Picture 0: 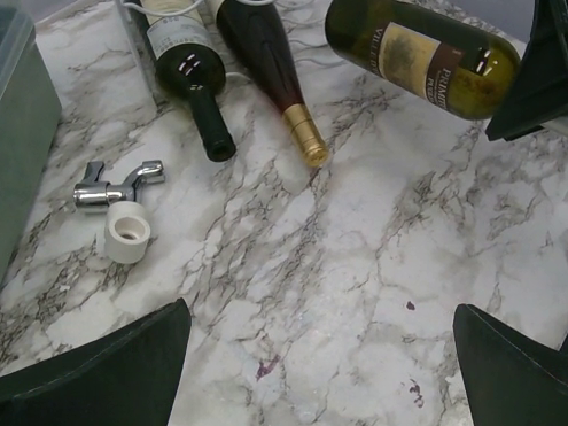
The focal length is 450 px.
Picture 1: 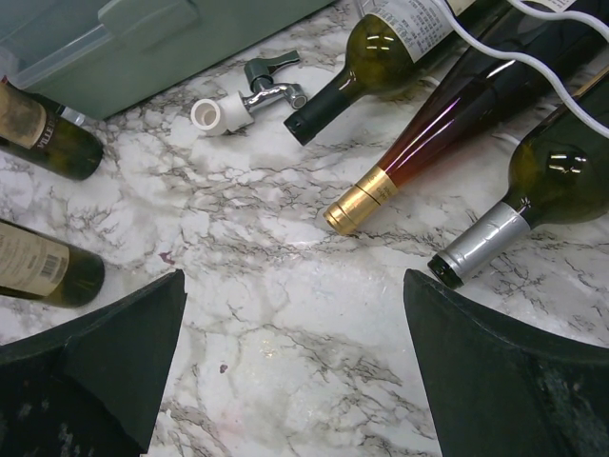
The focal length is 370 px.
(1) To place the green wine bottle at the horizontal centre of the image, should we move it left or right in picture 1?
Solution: Right.
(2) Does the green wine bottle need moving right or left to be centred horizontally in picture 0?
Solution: Left.
